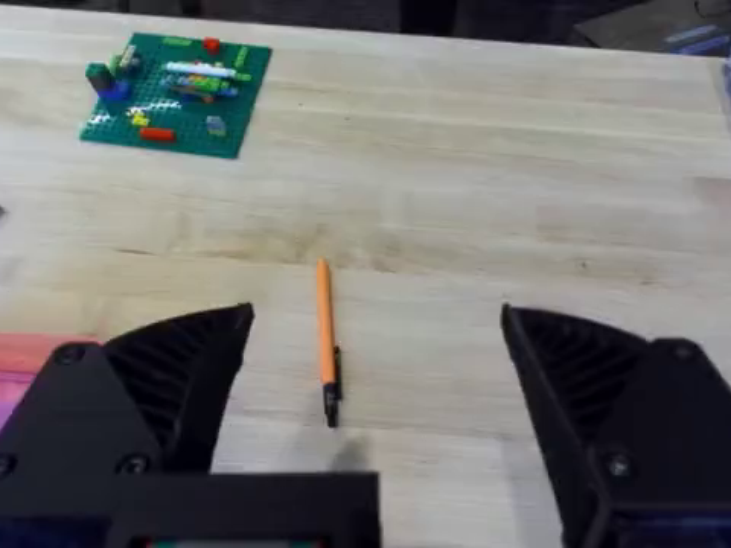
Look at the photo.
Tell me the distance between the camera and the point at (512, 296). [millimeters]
483 mm

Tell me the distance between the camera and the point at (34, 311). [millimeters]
473 mm

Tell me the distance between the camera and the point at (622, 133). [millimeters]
574 mm

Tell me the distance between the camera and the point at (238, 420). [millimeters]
432 mm

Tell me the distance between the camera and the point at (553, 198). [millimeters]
533 mm

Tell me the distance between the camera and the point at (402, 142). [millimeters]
565 mm

